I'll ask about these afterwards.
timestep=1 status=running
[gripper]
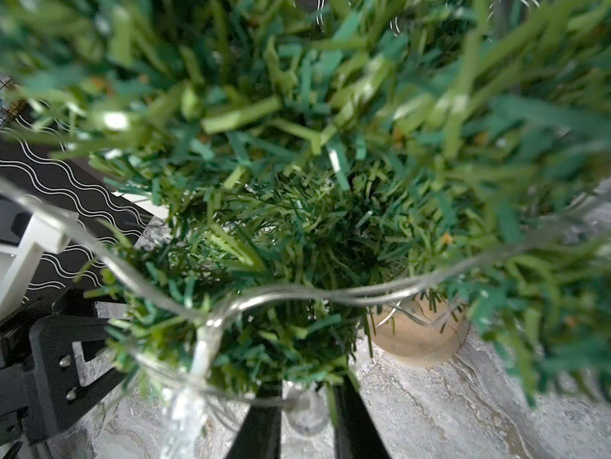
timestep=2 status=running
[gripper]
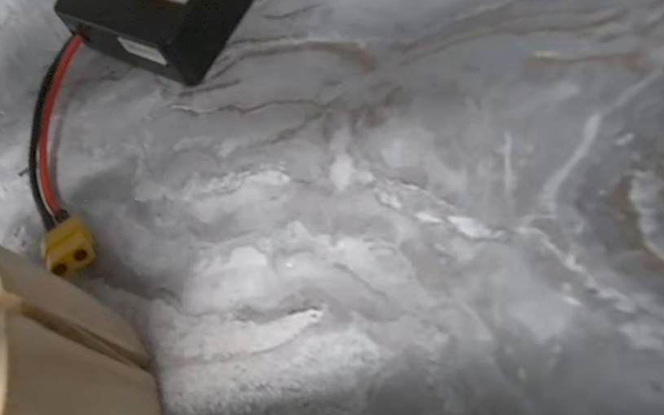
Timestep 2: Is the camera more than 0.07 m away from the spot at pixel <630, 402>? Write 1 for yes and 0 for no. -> 1
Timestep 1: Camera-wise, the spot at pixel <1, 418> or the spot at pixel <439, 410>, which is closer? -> The spot at pixel <1, 418>
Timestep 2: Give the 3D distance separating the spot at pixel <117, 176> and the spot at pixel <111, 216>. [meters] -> 0.014 m
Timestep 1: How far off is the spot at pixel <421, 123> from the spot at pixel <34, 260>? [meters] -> 0.275 m
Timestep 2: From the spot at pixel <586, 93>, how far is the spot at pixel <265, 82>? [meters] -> 0.075 m
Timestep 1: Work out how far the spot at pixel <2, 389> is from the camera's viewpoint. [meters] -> 0.172 m
